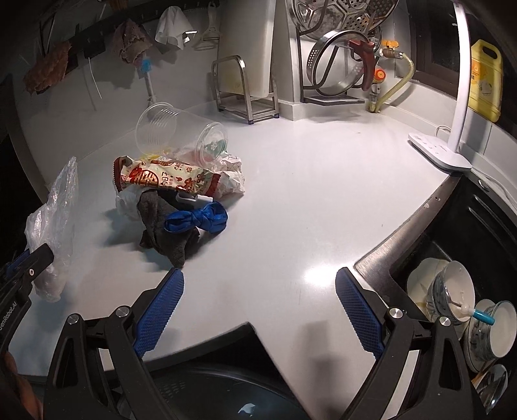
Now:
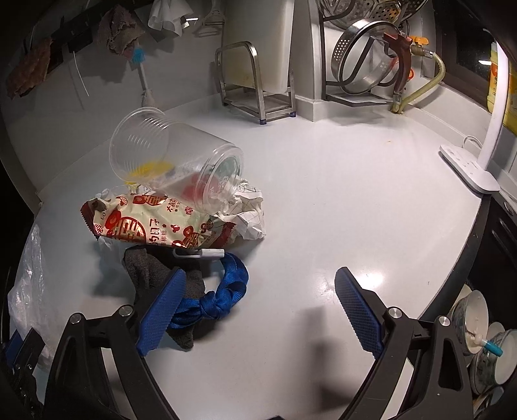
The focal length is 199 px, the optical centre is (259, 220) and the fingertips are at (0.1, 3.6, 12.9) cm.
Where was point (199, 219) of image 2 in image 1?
[196, 172]
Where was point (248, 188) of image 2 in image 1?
[232, 157]
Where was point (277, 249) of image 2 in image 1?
[253, 201]
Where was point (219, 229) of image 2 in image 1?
[209, 179]
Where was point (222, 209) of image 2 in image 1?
[212, 169]
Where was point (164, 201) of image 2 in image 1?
[172, 164]
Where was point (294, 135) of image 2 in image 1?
[275, 131]
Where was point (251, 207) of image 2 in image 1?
[234, 170]
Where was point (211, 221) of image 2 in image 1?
[204, 173]
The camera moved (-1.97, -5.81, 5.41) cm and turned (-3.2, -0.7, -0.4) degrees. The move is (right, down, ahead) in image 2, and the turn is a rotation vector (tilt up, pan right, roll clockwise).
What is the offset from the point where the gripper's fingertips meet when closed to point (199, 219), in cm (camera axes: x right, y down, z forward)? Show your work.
Match in image 1: (196, 172)
Lens distortion: small
Corrected for the turn = (196, 172) rotated by (3.2, 0.7, 0.4) degrees = (198, 160)
Parallax in y = 160 - 219 = -59 px
Pixels from centre = 160 - 220 = -60 px
Depth = (focal length · move down - pixels from centre · move ahead) / parallax = (199 · (-5.81) - (-60) · 5.41) / (-59) = (-1156.19 - (-324.6)) / (-59) = -831.59 / (-59) = 14.1 cm
Right of the camera = (x - centre x) · depth / focal length = (199 - 259) · 14.1 / 199 = -4.3 cm
Down from the camera = (y - centre y) · depth / focal length = (219 - 220) · 14.1 / 199 = -0.1 cm
Offset = (right, down, depth) - fingertips = (-4.3, -0.1, 14.1) - (0.1, 3.6, 12.9) = (-4.4, -3.7, 1.2) cm
Between the fingers? no
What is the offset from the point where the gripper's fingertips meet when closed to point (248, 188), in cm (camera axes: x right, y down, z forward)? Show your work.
Match in image 1: (232, 157)
Lens distortion: too large to triangulate
Depth ≈ 15.7 cm
Right of the camera = (x - centre x) · depth / focal length = (248 - 259) · 15.7 / 199 = -0.9 cm
Down from the camera = (y - centre y) · depth / focal length = (188 - 220) · 15.7 / 199 = -2.5 cm
Offset = (right, down, depth) - fingertips = (-0.9, -2.5, 15.7) - (0.1, 3.6, 12.9) = (-1.0, -6.1, 2.8) cm
Between the fingers? no
